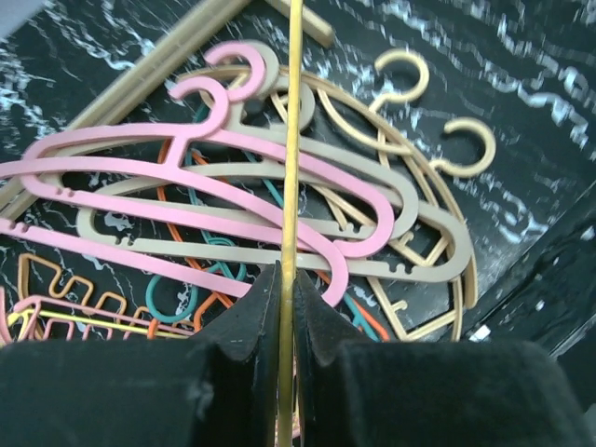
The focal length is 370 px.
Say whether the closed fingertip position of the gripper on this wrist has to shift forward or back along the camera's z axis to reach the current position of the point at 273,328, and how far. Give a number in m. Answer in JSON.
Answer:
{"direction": "back", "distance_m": 0.064}

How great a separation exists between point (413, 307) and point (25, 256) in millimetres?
463

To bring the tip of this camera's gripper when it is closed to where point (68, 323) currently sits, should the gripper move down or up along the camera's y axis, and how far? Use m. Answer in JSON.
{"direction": "down", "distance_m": 0.092}

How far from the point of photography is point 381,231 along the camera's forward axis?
0.357 meters

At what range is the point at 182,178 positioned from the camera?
386mm

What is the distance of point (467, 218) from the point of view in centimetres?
40.3

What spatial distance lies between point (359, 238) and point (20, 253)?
41.8cm

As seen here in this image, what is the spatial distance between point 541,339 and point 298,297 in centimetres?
38.0

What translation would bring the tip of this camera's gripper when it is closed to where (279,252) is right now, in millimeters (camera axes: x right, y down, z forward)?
(-10, 8, 223)

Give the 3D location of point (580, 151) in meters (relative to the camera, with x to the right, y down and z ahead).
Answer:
(0.325, -0.084, 0.404)

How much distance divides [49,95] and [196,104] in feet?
0.709

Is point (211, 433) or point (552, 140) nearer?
point (211, 433)

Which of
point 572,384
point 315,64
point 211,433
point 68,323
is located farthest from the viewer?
point 315,64

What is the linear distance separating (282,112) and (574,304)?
1.245ft

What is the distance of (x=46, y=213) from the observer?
1.511 feet

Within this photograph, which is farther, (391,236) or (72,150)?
(72,150)

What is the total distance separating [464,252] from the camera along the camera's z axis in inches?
13.71

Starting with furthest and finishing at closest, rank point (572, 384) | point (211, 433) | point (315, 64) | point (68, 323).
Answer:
point (315, 64) → point (68, 323) → point (572, 384) → point (211, 433)

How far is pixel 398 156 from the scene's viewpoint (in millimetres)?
427

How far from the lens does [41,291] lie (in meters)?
0.436

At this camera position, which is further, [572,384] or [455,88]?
[455,88]

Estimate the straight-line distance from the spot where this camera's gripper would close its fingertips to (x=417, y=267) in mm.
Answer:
237

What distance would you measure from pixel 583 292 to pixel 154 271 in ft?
1.459

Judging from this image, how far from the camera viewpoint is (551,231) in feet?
1.286

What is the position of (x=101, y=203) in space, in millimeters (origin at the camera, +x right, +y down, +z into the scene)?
(-208, -25, 396)

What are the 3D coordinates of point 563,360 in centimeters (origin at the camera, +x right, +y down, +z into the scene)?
(27.4, 13.5, 36.2)

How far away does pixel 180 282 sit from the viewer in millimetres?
421
